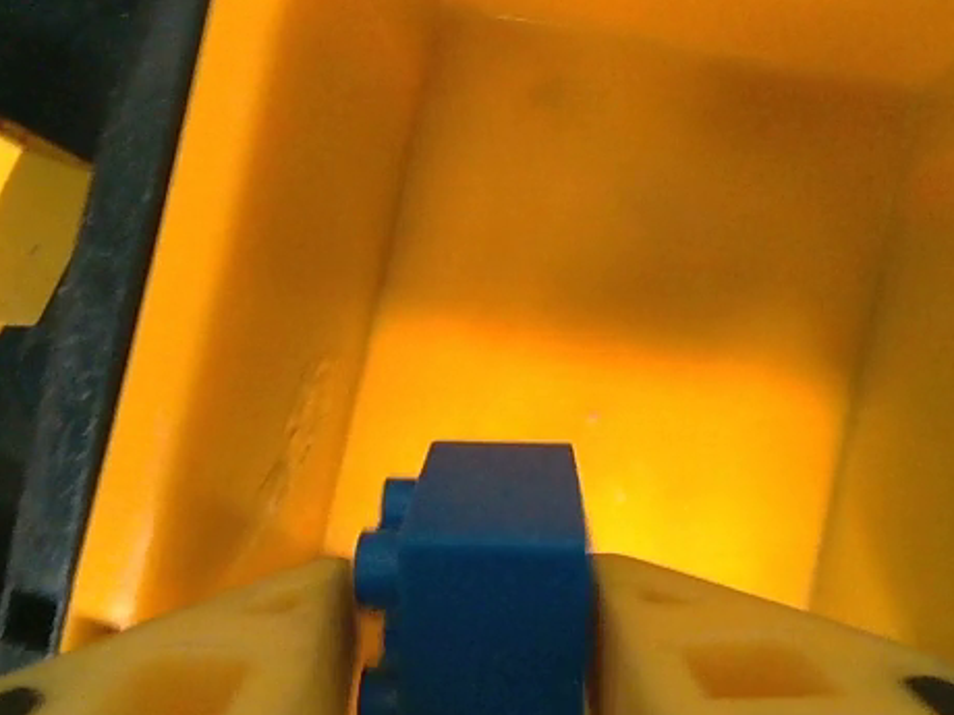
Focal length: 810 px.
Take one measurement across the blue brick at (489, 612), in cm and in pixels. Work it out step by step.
Actual size ≈ 2.2 cm
Opposite edges: (382, 612), (592, 612)
Size in the image = 592 - 382 = 210 px
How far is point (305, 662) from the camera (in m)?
0.07
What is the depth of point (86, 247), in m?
0.10
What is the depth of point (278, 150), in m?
0.10
